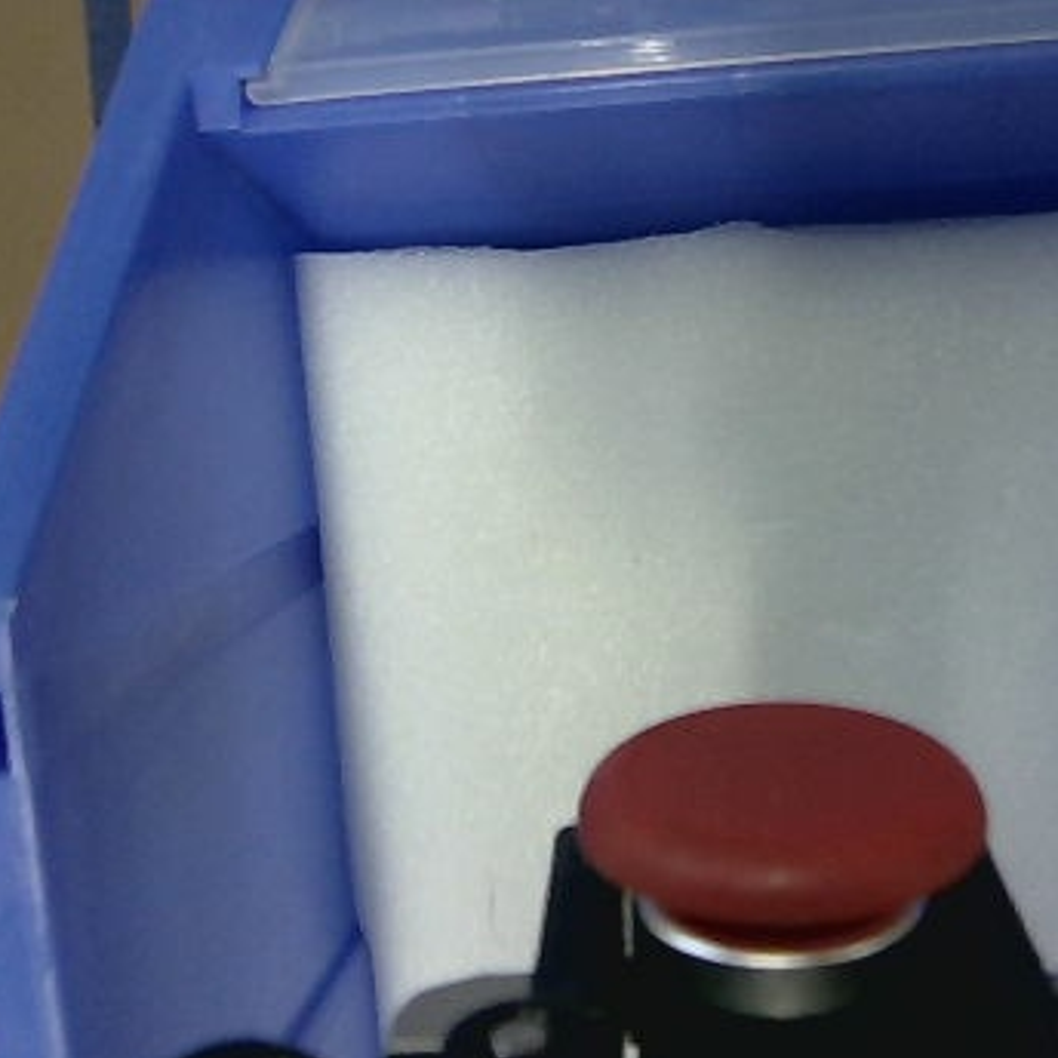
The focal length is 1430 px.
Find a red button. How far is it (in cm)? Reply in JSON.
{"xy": [776, 822], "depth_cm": 13.6}
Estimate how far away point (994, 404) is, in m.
0.26
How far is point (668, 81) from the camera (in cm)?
22.5
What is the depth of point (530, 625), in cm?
26.7
